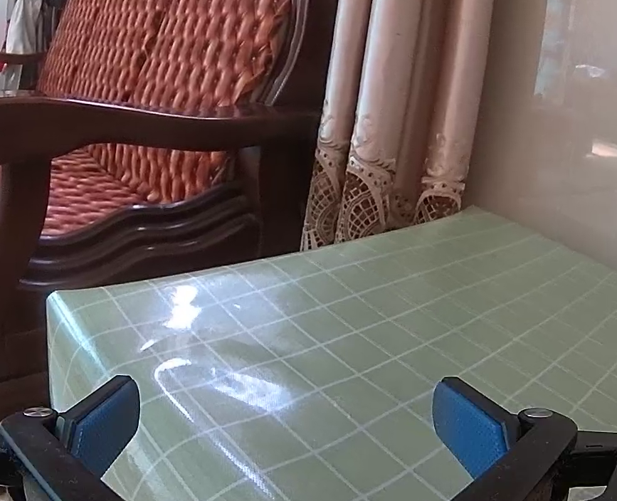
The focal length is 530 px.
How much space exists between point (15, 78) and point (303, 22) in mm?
1634

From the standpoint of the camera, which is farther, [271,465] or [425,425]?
[425,425]

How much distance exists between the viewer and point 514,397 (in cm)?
30.9

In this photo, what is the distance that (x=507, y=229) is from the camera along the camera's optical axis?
0.604 m

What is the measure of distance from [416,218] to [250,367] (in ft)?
1.492

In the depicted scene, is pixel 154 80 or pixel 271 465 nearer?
pixel 271 465

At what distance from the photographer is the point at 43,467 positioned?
7.2 centimetres

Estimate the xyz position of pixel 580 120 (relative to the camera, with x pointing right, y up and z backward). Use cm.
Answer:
(33.5, 15.9, -57.9)

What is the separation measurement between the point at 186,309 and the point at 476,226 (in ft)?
1.228

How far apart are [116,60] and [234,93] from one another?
57.3cm

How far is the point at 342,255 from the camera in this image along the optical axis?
0.465m

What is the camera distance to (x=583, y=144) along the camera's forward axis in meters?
0.581

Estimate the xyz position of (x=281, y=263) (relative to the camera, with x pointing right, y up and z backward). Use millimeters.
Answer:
(-22, -11, -429)

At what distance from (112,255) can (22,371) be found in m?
0.197

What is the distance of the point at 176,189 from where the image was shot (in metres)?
0.900

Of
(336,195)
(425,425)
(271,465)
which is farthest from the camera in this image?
(336,195)

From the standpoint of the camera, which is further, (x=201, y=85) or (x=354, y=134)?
(x=201, y=85)

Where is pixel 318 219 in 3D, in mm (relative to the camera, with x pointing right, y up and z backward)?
(14, 42, -727)

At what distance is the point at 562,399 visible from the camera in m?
0.312

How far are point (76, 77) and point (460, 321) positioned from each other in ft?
4.596

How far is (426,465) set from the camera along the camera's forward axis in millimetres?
249

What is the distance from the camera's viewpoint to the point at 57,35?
168.4 cm

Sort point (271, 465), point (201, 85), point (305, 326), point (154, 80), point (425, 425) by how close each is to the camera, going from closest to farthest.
point (271, 465)
point (425, 425)
point (305, 326)
point (201, 85)
point (154, 80)
